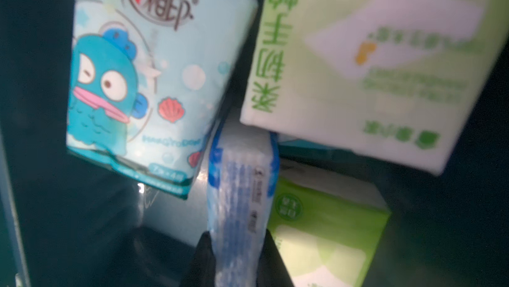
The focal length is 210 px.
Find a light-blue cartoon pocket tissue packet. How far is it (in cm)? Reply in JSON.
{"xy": [161, 26], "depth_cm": 6.0}
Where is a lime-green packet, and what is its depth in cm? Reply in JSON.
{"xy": [385, 27], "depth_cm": 4.8}
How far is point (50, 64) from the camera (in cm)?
7.3
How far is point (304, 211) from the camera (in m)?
0.095
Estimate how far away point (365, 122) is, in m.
0.053
